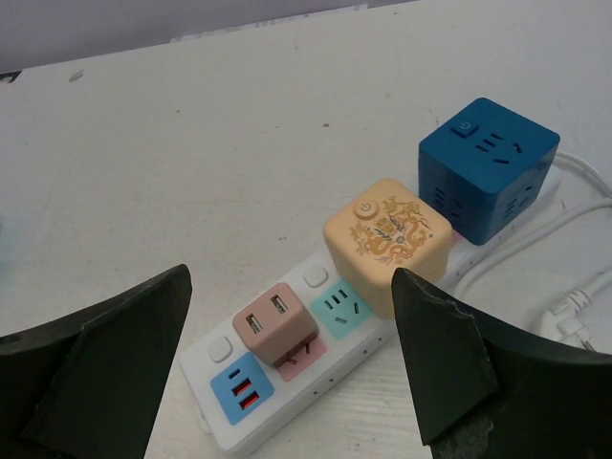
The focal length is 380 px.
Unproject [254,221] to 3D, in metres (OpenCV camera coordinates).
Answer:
(-0.048, -0.013, 0.353)

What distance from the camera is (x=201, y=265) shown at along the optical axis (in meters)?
0.34

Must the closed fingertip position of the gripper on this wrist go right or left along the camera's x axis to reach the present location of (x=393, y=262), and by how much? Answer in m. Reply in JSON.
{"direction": "right", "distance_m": 0.053}

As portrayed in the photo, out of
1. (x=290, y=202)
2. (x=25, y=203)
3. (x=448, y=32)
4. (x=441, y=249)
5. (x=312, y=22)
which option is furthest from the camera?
(x=312, y=22)

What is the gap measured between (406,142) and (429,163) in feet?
0.42

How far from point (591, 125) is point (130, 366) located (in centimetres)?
38.4

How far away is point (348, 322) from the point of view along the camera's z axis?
248 mm

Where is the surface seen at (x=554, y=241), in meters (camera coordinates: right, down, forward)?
(0.182, 0.005, 0.272)

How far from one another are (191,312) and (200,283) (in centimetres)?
2.7

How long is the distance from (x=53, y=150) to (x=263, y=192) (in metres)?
0.34

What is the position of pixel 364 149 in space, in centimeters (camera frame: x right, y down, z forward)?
(5.7, -8.4, 36.6)

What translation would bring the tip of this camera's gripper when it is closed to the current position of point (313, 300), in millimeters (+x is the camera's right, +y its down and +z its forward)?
(11, 29, 113)

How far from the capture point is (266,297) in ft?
0.73

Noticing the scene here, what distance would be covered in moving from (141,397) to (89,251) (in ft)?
1.09

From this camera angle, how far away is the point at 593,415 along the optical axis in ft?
0.17

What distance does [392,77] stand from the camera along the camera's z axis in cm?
41.1

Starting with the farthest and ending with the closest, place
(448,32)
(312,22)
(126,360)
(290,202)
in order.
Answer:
1. (312,22)
2. (448,32)
3. (290,202)
4. (126,360)

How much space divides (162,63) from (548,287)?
1.874 ft

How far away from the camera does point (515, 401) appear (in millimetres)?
64

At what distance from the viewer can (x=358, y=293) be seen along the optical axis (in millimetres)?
258

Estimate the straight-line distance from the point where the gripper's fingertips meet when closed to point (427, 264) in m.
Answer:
0.09

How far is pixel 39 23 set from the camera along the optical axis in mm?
618

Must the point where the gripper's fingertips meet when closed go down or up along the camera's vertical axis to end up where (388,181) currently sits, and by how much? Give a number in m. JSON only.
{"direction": "up", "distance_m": 0.049}

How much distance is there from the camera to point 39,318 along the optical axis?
356 mm

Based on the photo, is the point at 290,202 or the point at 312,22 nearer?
the point at 290,202

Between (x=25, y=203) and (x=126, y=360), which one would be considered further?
(x=25, y=203)

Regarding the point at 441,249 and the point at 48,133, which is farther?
the point at 48,133
